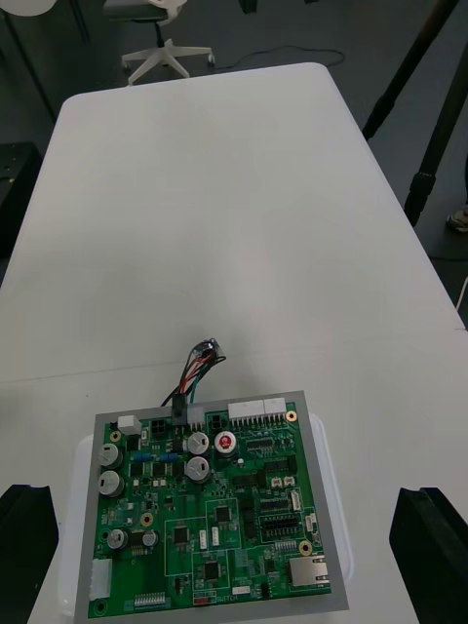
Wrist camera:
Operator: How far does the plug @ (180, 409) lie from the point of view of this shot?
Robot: Approximately 33.9 centimetres
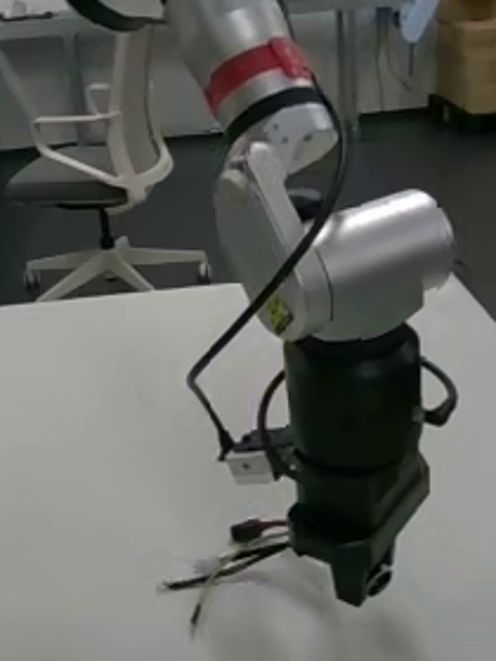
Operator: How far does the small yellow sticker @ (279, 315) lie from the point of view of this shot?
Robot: Approximately 54.7 centimetres
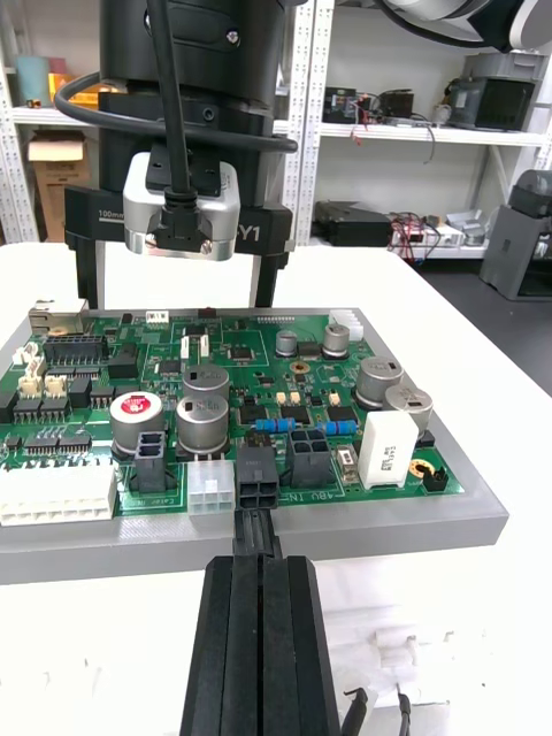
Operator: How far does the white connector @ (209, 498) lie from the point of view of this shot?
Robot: Approximately 13.6 centimetres
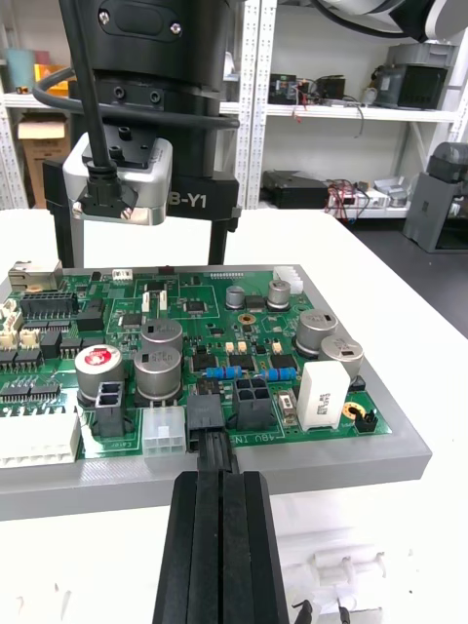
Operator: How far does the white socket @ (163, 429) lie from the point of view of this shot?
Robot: Approximately 12.8 centimetres
